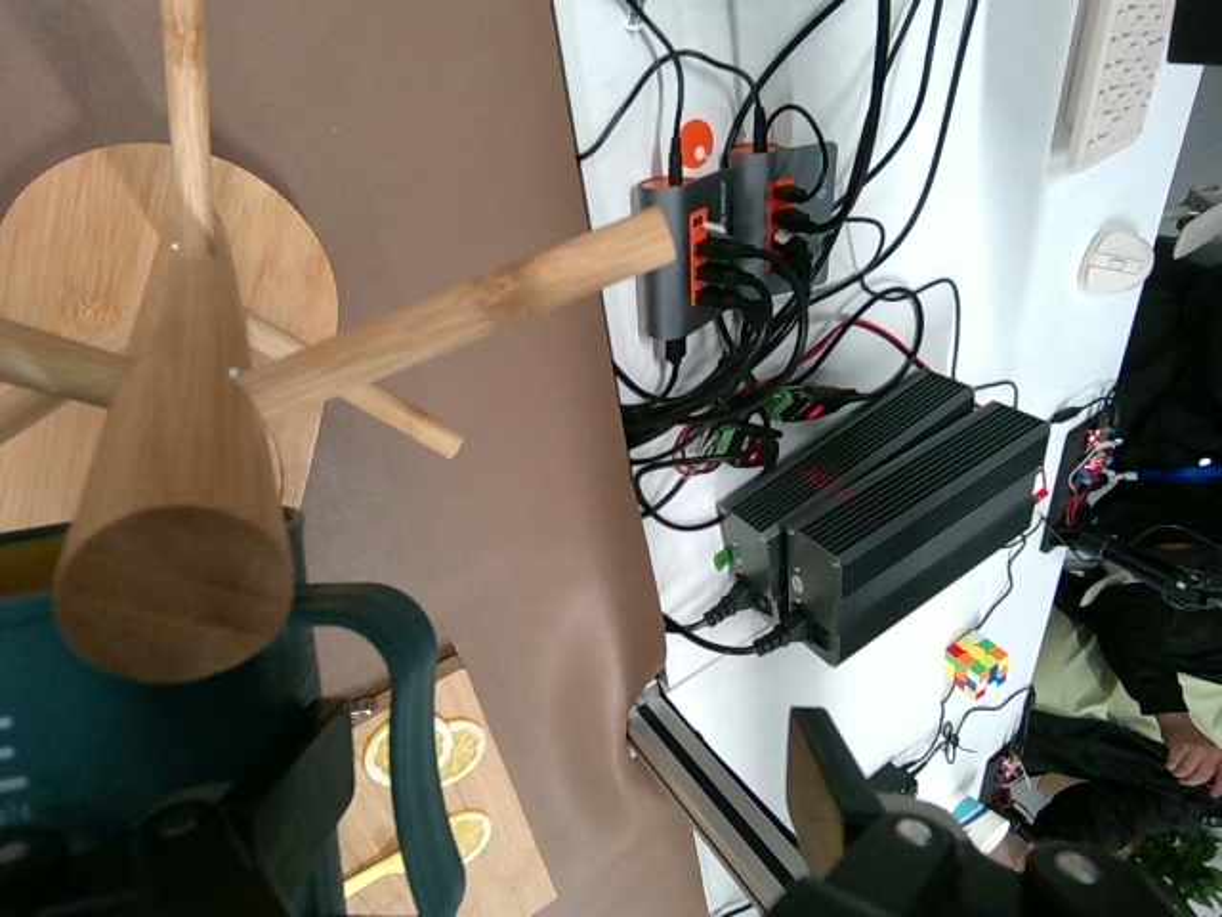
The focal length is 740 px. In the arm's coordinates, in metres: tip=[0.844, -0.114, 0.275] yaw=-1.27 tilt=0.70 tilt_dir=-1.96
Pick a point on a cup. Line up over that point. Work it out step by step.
Cup: at (96, 747)
Going straight down, the gripper lands at: (294, 372)
Offset right in the image ≈ -0.077 m
Offset up in the image ≈ 0.044 m (measured in the arm's xy plane; from this camera angle, the point appears below the landing spot)
Image right, in the arm's axes = (cos(yaw), sin(yaw)) = (cos(-1.27), sin(-1.27)) = (0.296, -0.955)
Image up, in the arm's axes = (-sin(yaw), cos(yaw)) = (0.955, 0.296)
Move = offset right × image right + offset up × image up = -0.077 × (0.296, -0.955) + 0.044 × (0.955, 0.296) = (0.019, 0.087) m
Goal = tip + move = (0.844, -0.114) + (0.019, 0.087) = (0.863, -0.027) m
Length of the move = √(0.019² + 0.087²) = 0.089 m
Lined up to begin with (within 0.02 m)? 0.089 ≥ 0.02, so no
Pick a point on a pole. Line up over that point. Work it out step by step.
Pole: at (174, 497)
Going straight down, the gripper lands at: (294, 372)
Offset right in the image ≈ -0.057 m
Offset up in the image ≈ 0.080 m (measured in the arm's xy plane; from this camera angle, the point appears below the landing spot)
Image right, in the arm's axes = (cos(yaw), sin(yaw)) = (cos(-1.27), sin(-1.27)) = (0.296, -0.955)
Image up, in the arm's axes = (-sin(yaw), cos(yaw)) = (0.955, 0.296)
Move = offset right × image right + offset up × image up = -0.057 × (0.296, -0.955) + 0.080 × (0.955, 0.296) = (0.060, 0.078) m
Goal = tip + move = (0.844, -0.114) + (0.060, 0.078) = (0.904, -0.036) m
Length of the move = √(0.060² + 0.078²) = 0.098 m
Lined up to begin with (within 0.02 m)? 0.098 ≥ 0.02, so no
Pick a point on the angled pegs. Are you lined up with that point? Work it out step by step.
Angled pegs: at (480, 316)
Going straight down, the gripper lands at: (294, 372)
Offset right in the image ≈ 0.004 m
Offset up in the image ≈ 0.089 m
Image right, in the arm's axes = (cos(yaw), sin(yaw)) = (cos(-1.27), sin(-1.27)) = (0.296, -0.955)
Image up, in the arm's axes = (-sin(yaw), cos(yaw)) = (0.955, 0.296)
Move = offset right × image right + offset up × image up = 0.004 × (0.296, -0.955) + 0.089 × (0.955, 0.296) = (0.086, 0.023) m
Goal = tip + move = (0.844, -0.114) + (0.086, 0.023) = (0.930, -0.091) m
Length of the move = √(0.086² + 0.023²) = 0.089 m
Lined up (within 0.02 m)? 0.089 ≥ 0.02, so no
